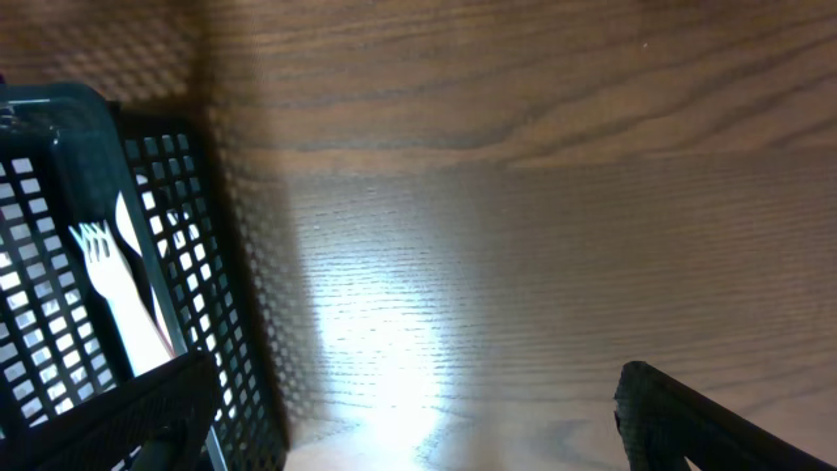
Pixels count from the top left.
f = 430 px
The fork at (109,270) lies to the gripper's left.
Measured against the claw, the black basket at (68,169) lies left.
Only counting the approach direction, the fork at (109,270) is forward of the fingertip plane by 6 inches.
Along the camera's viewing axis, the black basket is 11 inches out.
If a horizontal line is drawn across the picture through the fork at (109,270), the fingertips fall below it.
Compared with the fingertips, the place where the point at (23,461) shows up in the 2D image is lower.
